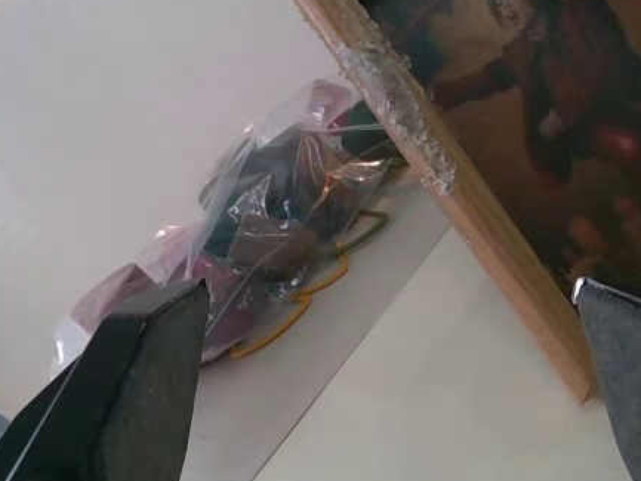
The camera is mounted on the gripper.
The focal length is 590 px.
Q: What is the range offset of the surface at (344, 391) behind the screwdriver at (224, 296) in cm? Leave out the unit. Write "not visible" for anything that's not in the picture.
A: not visible
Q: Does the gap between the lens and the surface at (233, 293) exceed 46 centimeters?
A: no
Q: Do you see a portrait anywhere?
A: yes
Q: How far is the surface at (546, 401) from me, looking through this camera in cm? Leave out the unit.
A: 18.5
